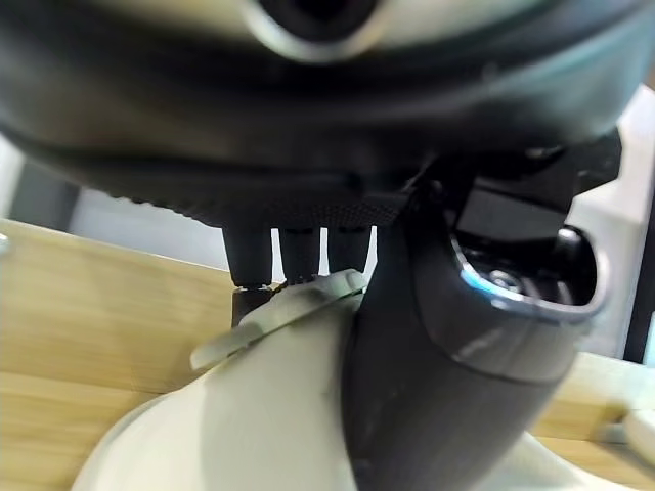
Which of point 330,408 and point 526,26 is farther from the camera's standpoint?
point 330,408

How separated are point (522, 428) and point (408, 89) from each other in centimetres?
7.5

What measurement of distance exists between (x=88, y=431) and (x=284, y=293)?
0.405 ft

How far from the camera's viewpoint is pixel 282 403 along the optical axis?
79 mm

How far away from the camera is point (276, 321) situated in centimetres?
10.2

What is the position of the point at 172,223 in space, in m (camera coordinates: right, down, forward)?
(-0.113, -0.023, 0.205)

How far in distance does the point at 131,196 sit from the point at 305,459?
2.75 inches

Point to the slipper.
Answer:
(256, 420)

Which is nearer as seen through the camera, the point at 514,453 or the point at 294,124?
the point at 294,124

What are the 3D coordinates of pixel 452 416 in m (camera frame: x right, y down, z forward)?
(0.024, 0.034, 0.067)

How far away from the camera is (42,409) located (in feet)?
0.475

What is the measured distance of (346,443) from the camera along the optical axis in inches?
3.12

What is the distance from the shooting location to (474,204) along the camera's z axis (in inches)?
2.34

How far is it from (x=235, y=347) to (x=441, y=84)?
0.092m

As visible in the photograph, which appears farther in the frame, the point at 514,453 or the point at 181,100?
the point at 514,453

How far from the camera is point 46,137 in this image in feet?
0.173

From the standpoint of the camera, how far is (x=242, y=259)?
0.422ft

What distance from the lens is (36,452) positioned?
0.423 feet
